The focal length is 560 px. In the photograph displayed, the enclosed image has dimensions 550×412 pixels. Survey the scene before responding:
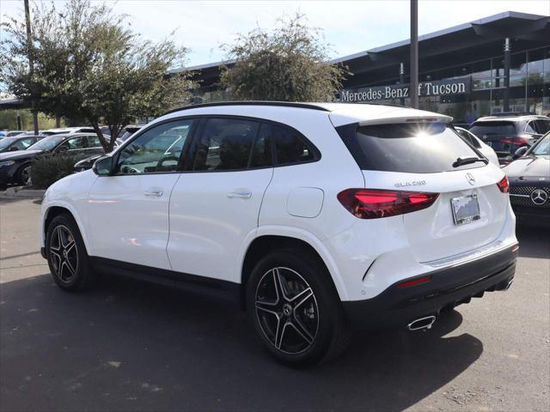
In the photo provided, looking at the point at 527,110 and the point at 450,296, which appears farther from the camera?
the point at 527,110

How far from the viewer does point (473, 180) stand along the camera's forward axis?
377 cm

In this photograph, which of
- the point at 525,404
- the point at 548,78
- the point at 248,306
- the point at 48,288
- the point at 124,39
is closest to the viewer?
the point at 525,404

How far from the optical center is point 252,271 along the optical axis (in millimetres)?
3930

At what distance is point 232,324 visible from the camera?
4.69m

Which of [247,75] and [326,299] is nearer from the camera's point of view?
[326,299]

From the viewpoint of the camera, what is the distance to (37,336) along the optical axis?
14.8ft

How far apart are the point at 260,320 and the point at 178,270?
0.90m

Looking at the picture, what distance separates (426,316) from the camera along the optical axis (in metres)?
3.44

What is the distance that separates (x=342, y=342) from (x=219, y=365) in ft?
3.02

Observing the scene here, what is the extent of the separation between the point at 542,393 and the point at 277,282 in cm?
178

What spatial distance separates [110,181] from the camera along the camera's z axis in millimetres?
5094

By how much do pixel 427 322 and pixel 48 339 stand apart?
294 cm

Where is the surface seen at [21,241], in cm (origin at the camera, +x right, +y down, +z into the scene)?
(-380, 53, 834)

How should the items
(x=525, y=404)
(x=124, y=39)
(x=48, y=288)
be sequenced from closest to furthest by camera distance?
(x=525, y=404)
(x=48, y=288)
(x=124, y=39)

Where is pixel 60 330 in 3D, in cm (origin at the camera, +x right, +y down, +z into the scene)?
(-178, 104, 461)

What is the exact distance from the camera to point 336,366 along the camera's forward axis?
3.84m

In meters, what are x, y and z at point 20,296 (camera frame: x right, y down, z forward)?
(-2.55, 0.91, 5.56)

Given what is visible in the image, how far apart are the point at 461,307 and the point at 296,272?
208 centimetres

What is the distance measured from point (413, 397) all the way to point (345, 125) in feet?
5.74

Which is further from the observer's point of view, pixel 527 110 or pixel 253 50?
pixel 527 110

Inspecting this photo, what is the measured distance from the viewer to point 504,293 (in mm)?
5371

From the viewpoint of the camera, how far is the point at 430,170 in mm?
3613
